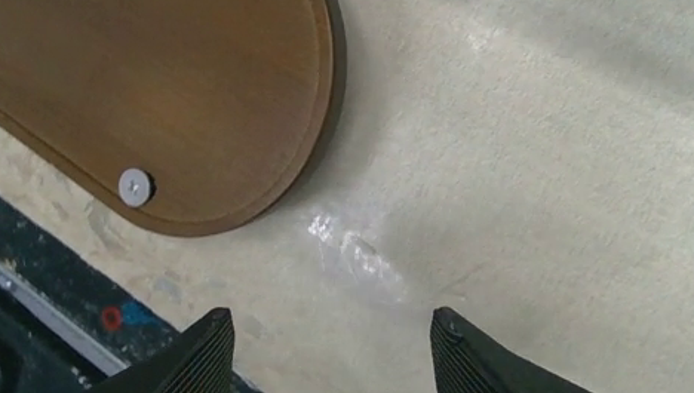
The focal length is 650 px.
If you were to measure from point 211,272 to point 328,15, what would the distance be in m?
0.100

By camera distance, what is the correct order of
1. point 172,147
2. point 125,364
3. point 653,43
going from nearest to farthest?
point 653,43 → point 172,147 → point 125,364

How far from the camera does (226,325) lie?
13.2cm

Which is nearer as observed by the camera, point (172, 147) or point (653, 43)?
point (653, 43)

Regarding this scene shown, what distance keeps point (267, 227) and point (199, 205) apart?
3.0 centimetres

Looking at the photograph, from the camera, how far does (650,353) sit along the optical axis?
0.561 ft

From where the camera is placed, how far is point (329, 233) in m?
0.203

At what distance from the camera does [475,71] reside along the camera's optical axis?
18.0cm

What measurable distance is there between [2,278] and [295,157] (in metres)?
0.174

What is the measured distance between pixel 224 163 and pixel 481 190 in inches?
2.88

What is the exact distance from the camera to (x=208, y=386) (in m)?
0.111

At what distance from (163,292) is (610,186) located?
152 millimetres

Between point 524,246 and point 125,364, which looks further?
point 125,364

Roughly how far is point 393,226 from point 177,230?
0.064 meters

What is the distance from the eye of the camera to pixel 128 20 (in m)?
0.191

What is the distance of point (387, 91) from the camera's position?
0.624ft

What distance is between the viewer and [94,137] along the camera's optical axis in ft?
0.659

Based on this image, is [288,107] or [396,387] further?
[396,387]

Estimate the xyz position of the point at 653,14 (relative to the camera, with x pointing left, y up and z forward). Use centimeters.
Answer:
(-7.8, 4.6, 16.1)

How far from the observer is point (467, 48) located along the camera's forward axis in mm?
180

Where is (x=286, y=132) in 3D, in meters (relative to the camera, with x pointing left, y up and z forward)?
(0.016, 0.017, 0.174)

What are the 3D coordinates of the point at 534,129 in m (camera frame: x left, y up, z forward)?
(-0.051, 0.018, 0.175)

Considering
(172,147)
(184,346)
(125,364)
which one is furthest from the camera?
(125,364)
